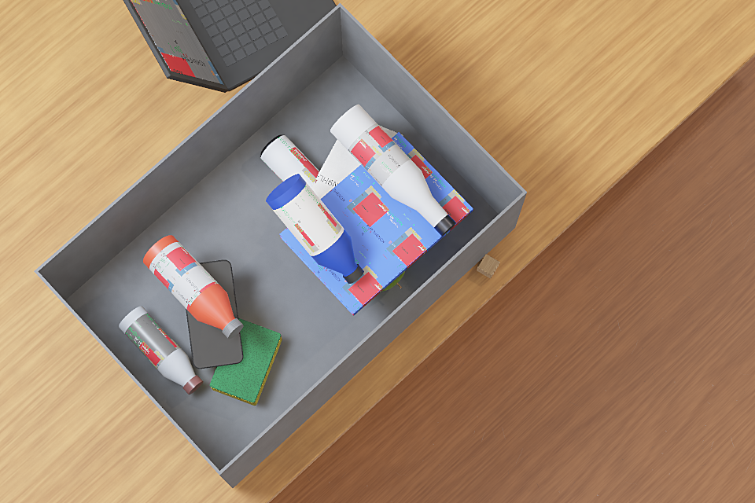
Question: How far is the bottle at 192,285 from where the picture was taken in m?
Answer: 2.50 m

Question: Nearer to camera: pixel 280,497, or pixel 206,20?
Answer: pixel 206,20

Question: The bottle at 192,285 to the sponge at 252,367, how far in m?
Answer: 0.18 m

